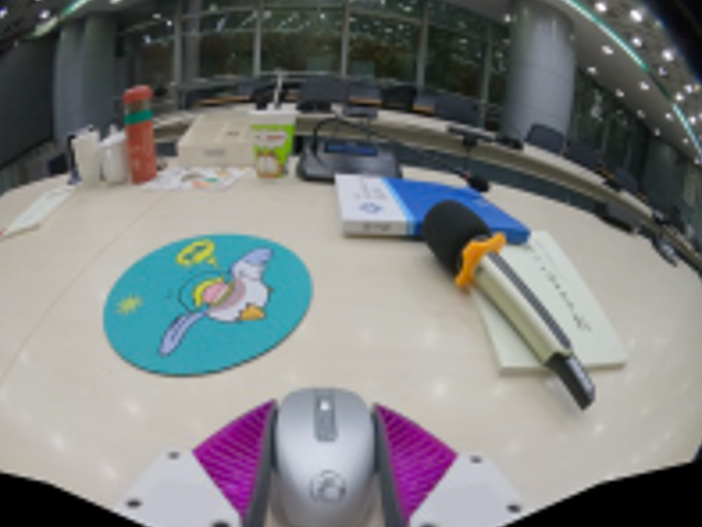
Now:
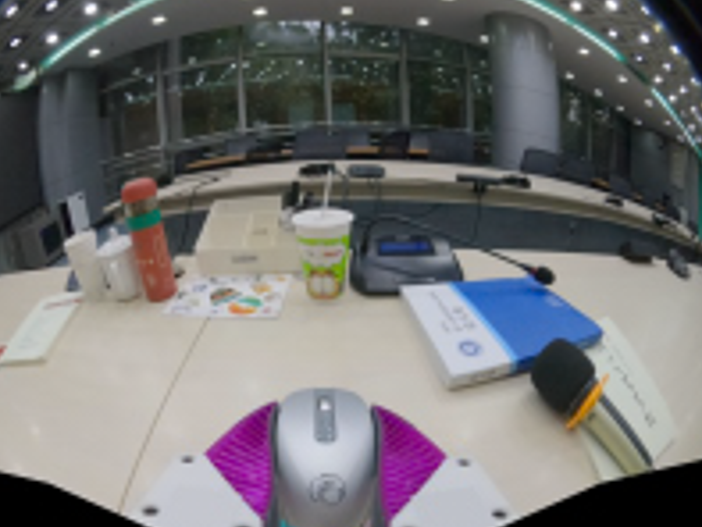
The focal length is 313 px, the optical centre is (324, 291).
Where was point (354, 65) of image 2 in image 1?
[377, 26]
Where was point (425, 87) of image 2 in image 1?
[447, 55]
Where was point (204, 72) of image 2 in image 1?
[225, 19]
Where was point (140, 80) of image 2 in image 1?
[160, 23]
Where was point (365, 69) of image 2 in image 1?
[388, 30]
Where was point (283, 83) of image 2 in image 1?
[304, 35]
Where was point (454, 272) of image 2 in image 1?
[392, 173]
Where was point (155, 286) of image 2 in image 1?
[139, 169]
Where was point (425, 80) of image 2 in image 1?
[447, 48]
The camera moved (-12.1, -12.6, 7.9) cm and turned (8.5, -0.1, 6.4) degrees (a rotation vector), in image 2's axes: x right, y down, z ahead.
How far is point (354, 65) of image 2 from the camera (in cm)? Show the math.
In image 1: (377, 26)
Lens distortion: too large to triangulate
Estimated depth ≈ 407.8 cm
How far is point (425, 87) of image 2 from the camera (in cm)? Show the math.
In image 1: (447, 55)
Lens distortion: too large to triangulate
Estimated depth ≈ 427.2 cm
